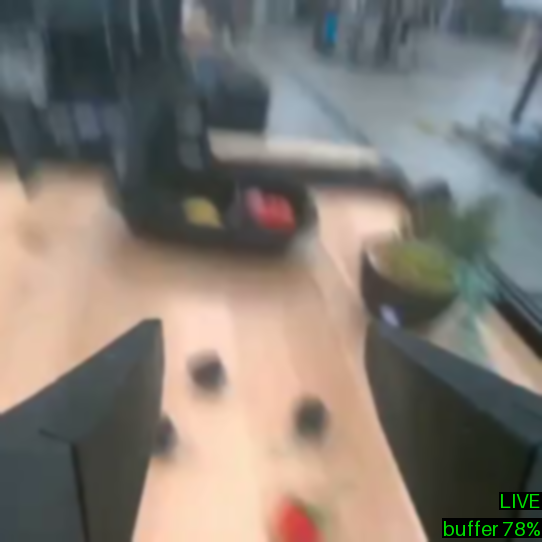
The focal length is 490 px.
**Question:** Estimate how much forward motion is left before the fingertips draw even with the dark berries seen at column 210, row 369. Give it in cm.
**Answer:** 24.1 cm

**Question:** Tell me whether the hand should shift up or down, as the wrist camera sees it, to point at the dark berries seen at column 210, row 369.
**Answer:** down

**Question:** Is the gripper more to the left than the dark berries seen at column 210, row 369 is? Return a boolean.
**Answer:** false

